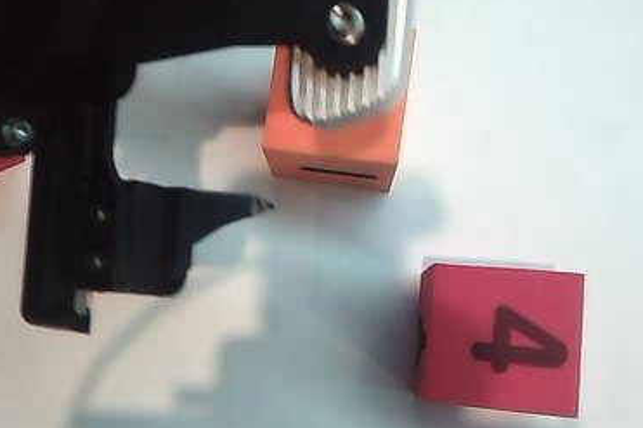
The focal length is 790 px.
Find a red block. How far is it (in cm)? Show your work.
Location: (501, 328)
Endpoints: (425, 335), (580, 345)
Size in pixels = √((580 - 425)² + (345 - 335)²) = 155 px
True size ≈ 5.2 cm
Distance from the camera = focal length · true size / size in pixels = 790 · 5.2 / 155 = 26.5 cm
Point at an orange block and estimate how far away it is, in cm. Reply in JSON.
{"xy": [357, 155], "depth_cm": 28.4}
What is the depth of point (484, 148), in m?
0.329
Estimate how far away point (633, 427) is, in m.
0.312
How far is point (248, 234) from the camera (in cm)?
33.6
